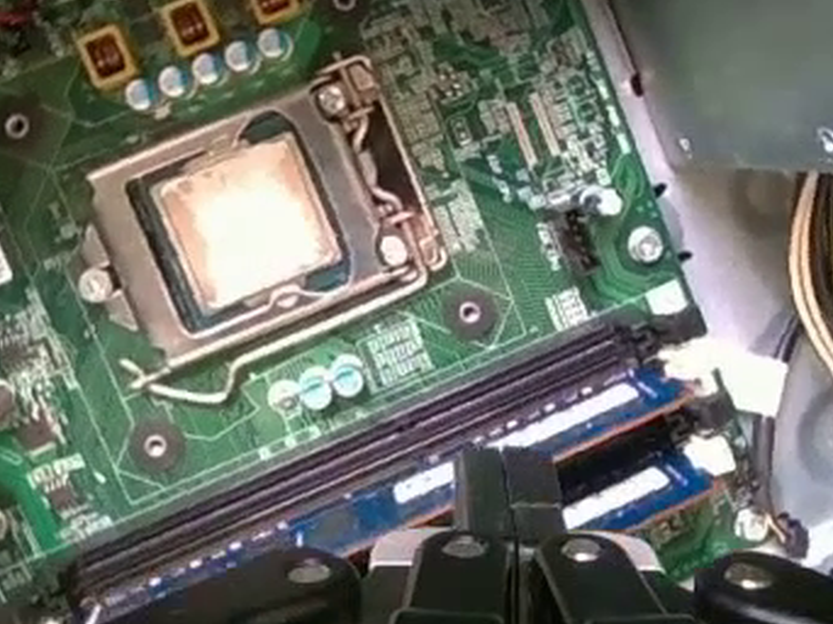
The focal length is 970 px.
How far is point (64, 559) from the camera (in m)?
0.21
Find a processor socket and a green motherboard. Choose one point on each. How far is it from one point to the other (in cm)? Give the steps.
Processor socket: at (252, 232), depth ~ 20.7 cm
Green motherboard: at (169, 130), depth ~ 20.8 cm
Difference in the image plane ~ 2.9 cm
Depth difference = 20.8 - 20.7 = 0.1 cm
Total distance = sqrt(difference in the image plane**2 + depth difference**2) = sqrt(2.9**2 + 0.1**2) = 2.9 cm
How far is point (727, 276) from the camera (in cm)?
23.7
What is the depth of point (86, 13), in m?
0.21
